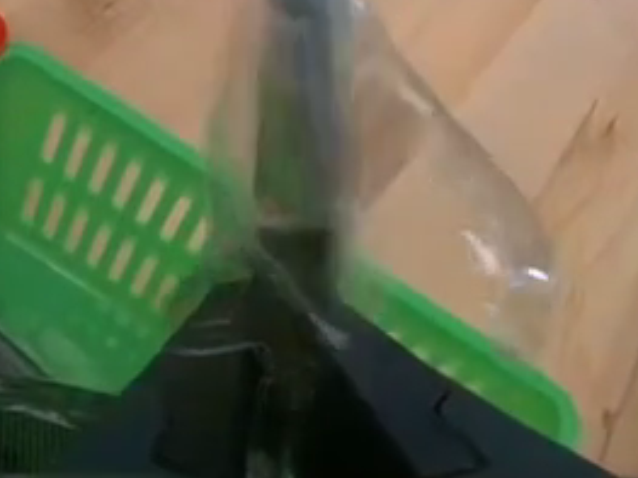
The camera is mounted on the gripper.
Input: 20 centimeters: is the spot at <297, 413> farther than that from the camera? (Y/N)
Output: N
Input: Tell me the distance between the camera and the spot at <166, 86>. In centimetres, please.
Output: 25.8 centimeters
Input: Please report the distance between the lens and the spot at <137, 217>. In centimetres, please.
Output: 18.6 centimeters
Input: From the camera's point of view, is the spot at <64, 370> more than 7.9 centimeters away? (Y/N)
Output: Y
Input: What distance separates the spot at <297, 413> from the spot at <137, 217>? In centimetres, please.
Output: 10.7 centimeters
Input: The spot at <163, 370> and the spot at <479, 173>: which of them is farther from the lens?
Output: the spot at <479, 173>
